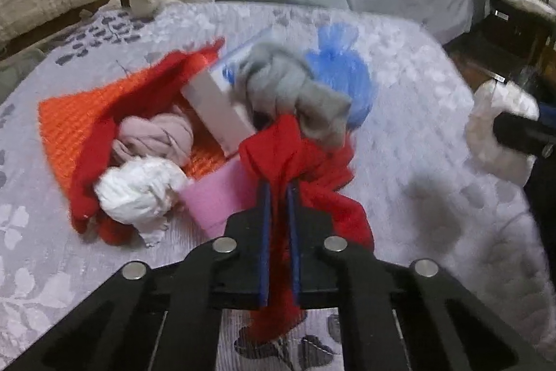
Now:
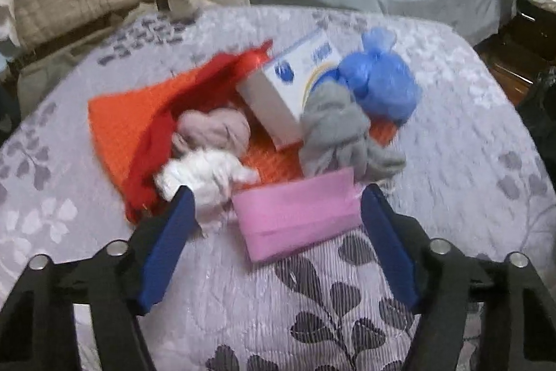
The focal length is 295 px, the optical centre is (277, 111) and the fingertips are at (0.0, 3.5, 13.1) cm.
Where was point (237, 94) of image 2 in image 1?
[183, 97]
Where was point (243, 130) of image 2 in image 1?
[185, 136]
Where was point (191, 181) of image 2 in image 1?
[127, 192]
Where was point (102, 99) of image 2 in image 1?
[51, 102]
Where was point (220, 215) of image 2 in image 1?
[162, 225]
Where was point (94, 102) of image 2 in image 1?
[43, 105]
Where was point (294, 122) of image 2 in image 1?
[242, 127]
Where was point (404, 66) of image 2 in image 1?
[360, 66]
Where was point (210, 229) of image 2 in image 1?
[153, 239]
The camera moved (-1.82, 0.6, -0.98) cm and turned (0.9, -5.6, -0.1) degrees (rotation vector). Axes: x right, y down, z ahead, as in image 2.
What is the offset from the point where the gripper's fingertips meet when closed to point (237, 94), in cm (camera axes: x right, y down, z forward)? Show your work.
Same point in image 1: (183, 97)
Lens distortion: too large to triangulate
Estimated depth ≈ 20.5 cm
Right of the camera = (x - centre x) · depth / focal length = (237 - 277) · 20.5 / 295 = -2.8 cm
Down from the camera = (y - centre y) · depth / focal length = (94 - 111) · 20.5 / 295 = -1.2 cm
From the fingertips = (right, down, depth) - fingertips = (-2.8, -1.2, 20.5) - (0.0, 3.5, 13.1) = (-2.8, -4.7, 7.4) cm
Between the fingers? no
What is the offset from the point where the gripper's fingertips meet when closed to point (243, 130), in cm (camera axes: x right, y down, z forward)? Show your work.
Same point in image 1: (185, 136)
Lens distortion: too large to triangulate
Estimated depth ≈ 19.1 cm
Right of the camera = (x - centre x) · depth / focal length = (243 - 277) · 19.1 / 295 = -2.2 cm
Down from the camera = (y - centre y) · depth / focal length = (130 - 111) · 19.1 / 295 = 1.2 cm
From the fingertips = (right, down, depth) - fingertips = (-2.2, 1.2, 19.1) - (0.0, 3.5, 13.1) = (-2.2, -2.3, 6.0) cm
Between the fingers? no
